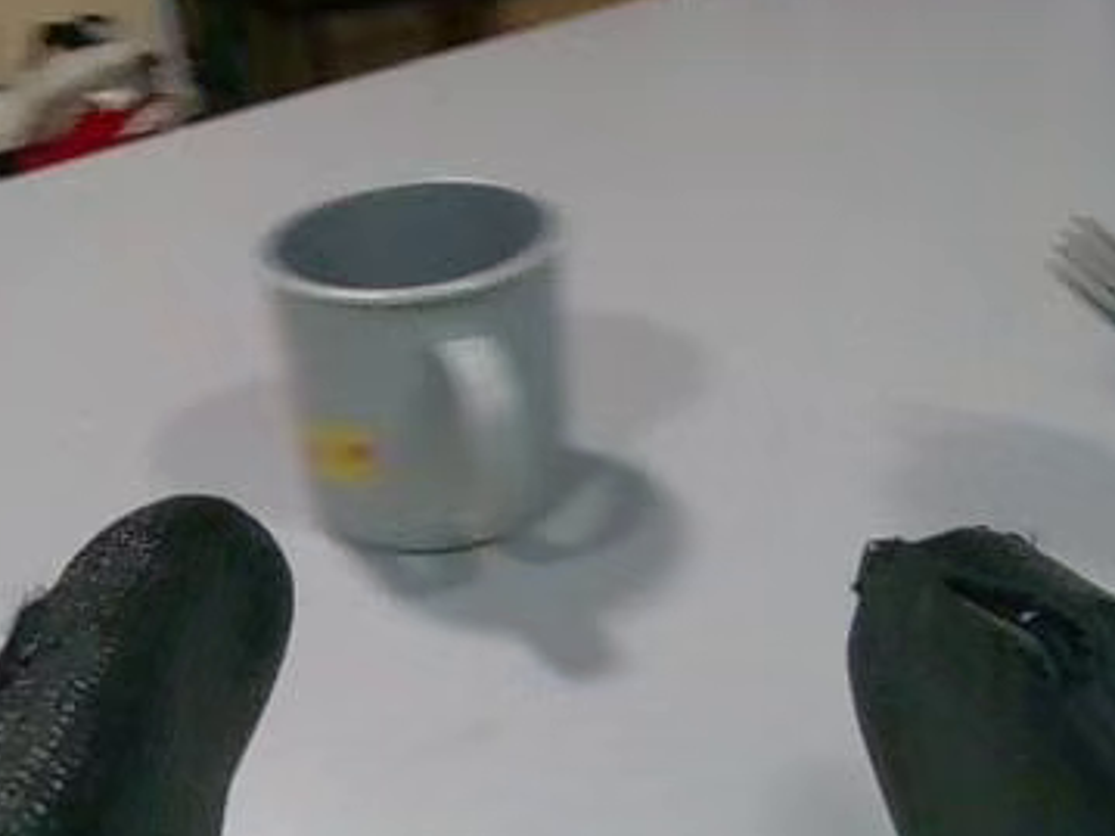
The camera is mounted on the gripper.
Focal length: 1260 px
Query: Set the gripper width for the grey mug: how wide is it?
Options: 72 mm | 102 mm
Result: 72 mm
